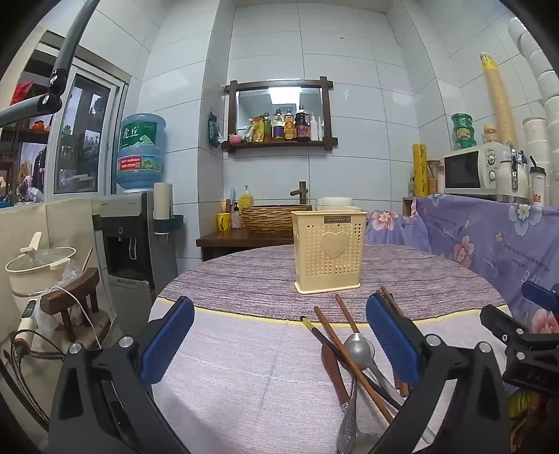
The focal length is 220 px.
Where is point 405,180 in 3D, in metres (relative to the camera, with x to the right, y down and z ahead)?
(0.914, -0.393, 1.339)

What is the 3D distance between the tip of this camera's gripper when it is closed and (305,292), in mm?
285

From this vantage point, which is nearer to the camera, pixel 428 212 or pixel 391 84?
pixel 428 212

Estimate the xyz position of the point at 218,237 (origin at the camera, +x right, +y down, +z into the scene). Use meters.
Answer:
(-0.318, 0.014, 1.075)

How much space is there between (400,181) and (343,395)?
5.025 feet

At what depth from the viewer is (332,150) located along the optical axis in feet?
4.416

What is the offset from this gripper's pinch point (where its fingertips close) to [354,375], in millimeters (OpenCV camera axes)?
(78, 114, 50)

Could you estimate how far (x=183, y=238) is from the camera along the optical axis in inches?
42.78

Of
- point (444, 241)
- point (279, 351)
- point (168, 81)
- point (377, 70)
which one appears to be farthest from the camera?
point (377, 70)

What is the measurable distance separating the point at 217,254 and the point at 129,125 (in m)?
0.814

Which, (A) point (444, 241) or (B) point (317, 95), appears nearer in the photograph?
(A) point (444, 241)

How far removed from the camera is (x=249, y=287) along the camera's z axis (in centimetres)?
43.9

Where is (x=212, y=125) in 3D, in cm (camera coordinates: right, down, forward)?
(-39.2, -63.6, 109.2)

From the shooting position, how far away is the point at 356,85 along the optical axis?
1.241 metres

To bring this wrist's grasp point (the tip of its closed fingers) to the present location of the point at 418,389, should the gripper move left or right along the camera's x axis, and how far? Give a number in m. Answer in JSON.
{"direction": "right", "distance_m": 0.041}

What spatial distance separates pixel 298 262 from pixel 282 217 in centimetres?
61.9

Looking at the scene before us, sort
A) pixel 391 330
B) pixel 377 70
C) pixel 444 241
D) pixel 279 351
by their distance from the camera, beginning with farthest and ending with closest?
pixel 377 70 > pixel 444 241 > pixel 279 351 > pixel 391 330

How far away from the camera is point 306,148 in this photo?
4.448ft

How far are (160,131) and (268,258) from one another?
874 mm

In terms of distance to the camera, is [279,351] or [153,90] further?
[153,90]

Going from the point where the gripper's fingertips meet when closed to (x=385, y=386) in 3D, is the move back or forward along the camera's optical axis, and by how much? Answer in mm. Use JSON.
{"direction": "forward", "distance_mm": 28}

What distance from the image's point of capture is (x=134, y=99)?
937 mm

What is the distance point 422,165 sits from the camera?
110.0cm

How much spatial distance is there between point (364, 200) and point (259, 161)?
30.17 inches

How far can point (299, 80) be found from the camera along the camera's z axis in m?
1.227

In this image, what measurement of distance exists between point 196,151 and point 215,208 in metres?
0.396

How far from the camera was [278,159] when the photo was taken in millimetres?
1379
